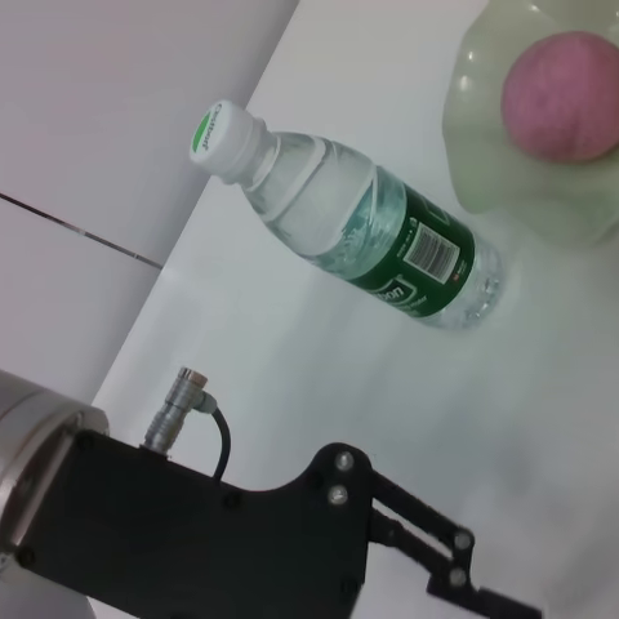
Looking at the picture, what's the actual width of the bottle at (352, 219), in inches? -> 2.3 inches.
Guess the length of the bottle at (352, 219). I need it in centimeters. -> 18.0 centimeters.
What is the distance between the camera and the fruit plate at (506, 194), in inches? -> 15.3 inches.
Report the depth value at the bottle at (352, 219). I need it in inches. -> 14.5 inches.
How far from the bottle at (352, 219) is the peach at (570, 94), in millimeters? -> 120 millimeters.
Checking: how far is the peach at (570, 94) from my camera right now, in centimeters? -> 37.5 centimeters.
